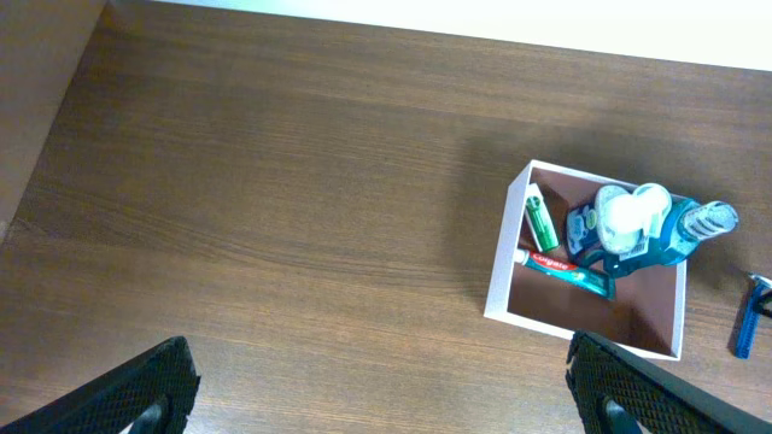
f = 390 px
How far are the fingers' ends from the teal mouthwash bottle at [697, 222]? That's about 0.41 m.
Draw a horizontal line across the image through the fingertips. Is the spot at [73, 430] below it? Yes.
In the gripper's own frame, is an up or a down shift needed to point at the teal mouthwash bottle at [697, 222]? Shift down.
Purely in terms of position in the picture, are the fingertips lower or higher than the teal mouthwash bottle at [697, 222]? In the picture, the fingertips appear lower than the teal mouthwash bottle at [697, 222].
